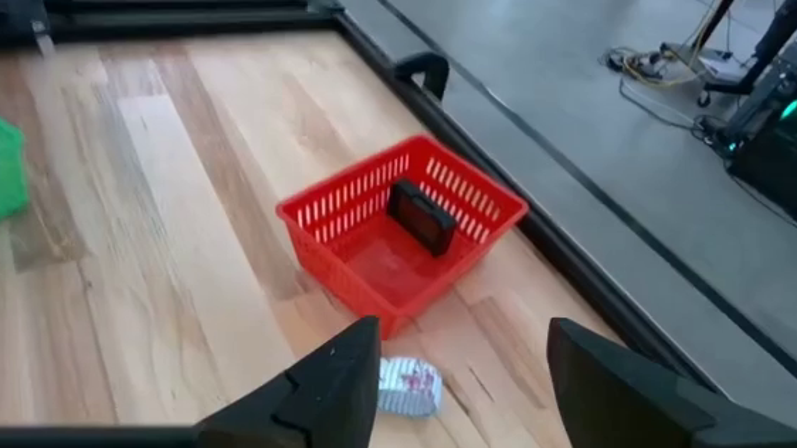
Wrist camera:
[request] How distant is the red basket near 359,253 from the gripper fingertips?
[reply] The fingertips are 257 mm from the red basket.
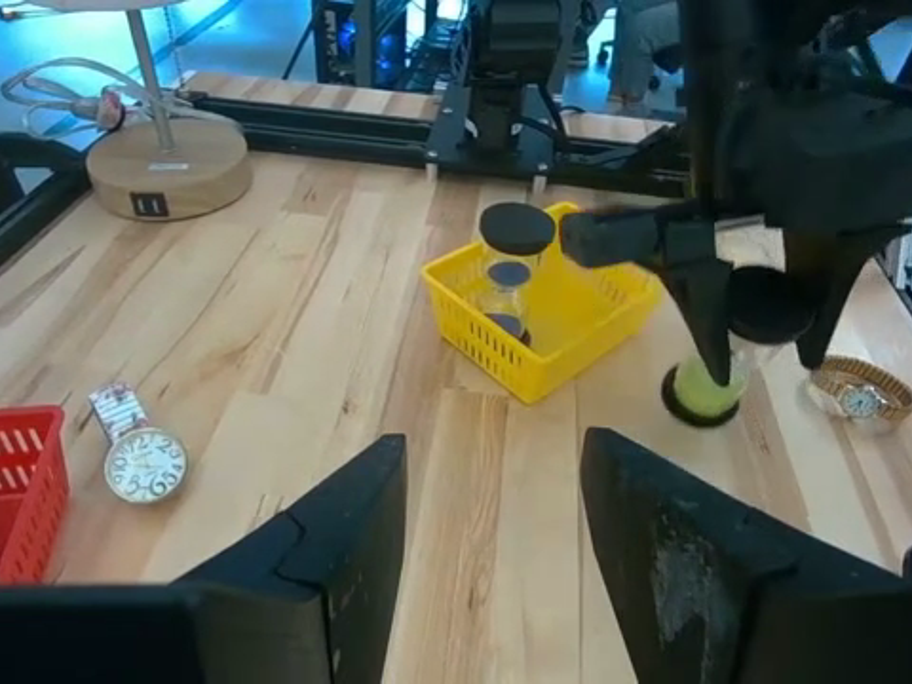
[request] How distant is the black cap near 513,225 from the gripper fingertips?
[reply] The fingertips are 278 mm from the black cap near 513,225.
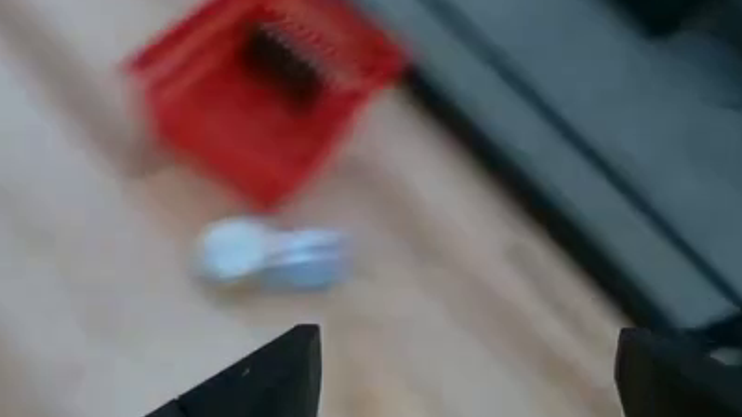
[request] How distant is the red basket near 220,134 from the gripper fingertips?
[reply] The fingertips are 253 mm from the red basket.
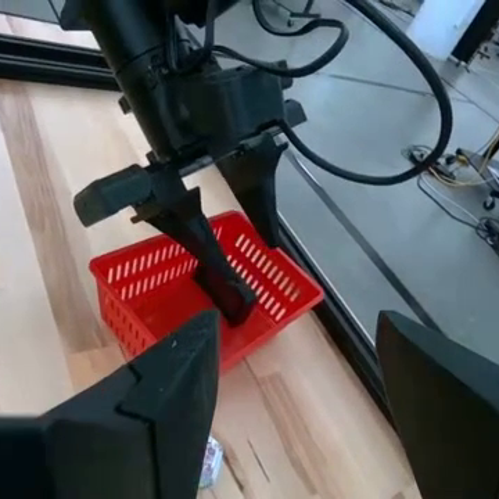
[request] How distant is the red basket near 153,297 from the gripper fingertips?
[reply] The fingertips are 283 mm from the red basket.
